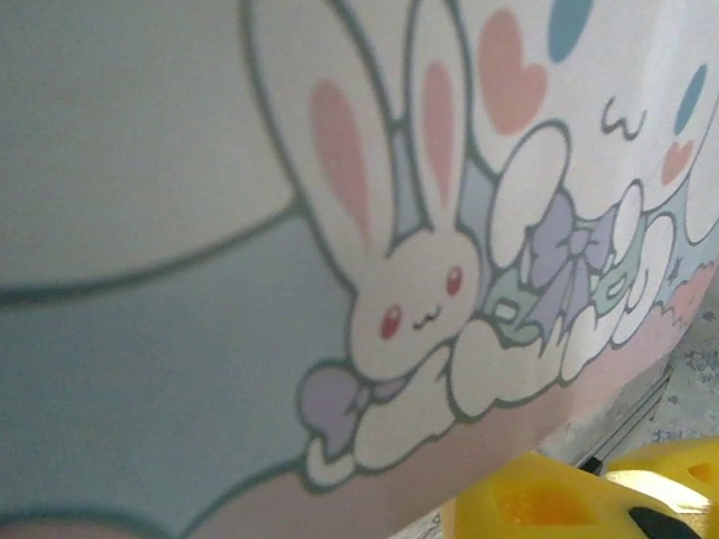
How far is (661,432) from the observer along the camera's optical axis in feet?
1.975

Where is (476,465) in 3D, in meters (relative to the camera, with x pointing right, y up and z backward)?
(0.017, -0.029, -0.075)

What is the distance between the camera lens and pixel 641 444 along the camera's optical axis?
57.5 centimetres

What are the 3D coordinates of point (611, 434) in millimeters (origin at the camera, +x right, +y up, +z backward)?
(233, -152, -465)

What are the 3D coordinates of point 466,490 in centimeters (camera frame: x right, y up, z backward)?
(1.4, -2.9, -6.8)

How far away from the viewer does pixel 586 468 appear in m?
0.438

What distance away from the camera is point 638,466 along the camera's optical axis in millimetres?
104

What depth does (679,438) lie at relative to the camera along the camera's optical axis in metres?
0.588

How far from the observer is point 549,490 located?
0.069m

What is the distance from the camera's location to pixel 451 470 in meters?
0.073

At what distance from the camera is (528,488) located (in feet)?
0.229

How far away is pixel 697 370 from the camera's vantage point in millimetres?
563

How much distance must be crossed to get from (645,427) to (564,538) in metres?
0.602

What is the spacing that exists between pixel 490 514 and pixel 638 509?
18 mm
